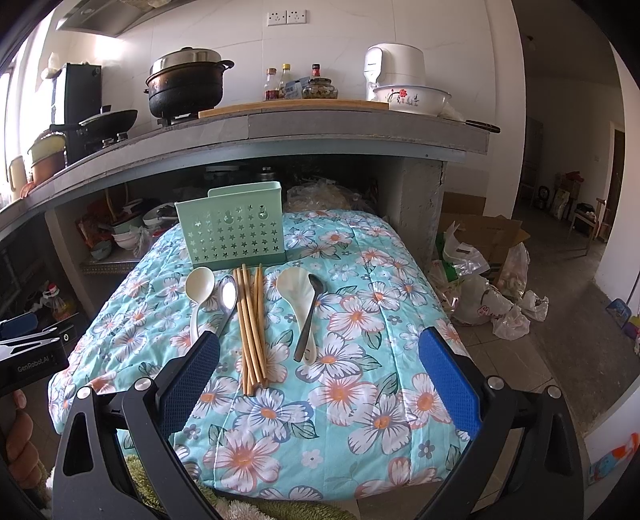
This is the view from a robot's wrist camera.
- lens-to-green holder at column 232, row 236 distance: 41.1 cm
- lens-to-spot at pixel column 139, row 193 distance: 105.4 cm
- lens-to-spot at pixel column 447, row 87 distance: 83.2 cm
